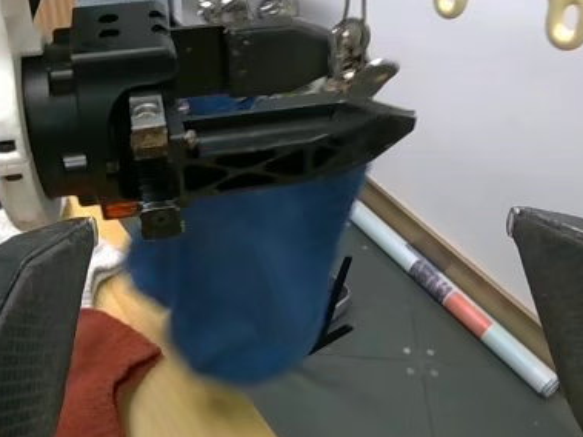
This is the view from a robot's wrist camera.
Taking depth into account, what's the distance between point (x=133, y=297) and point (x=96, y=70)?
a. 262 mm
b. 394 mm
a
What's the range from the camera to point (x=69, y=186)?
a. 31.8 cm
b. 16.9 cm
b
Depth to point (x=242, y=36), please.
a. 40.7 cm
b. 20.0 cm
b
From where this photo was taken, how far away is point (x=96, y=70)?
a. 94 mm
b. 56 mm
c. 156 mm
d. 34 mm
c
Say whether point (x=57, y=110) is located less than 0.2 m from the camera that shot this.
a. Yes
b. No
a
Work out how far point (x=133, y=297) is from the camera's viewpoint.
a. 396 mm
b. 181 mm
a
